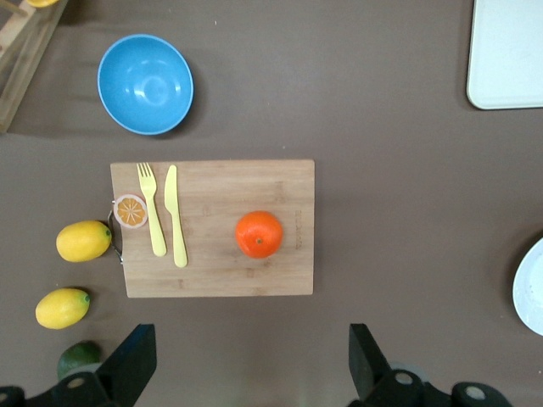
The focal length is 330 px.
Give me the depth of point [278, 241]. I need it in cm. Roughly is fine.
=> 51 centimeters
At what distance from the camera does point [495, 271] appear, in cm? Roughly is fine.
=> 59 centimeters
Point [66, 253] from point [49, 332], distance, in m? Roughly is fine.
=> 0.20 meters
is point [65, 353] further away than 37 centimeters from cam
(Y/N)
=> Y
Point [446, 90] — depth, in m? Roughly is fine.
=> 0.52 meters
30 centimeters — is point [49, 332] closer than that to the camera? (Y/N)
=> N
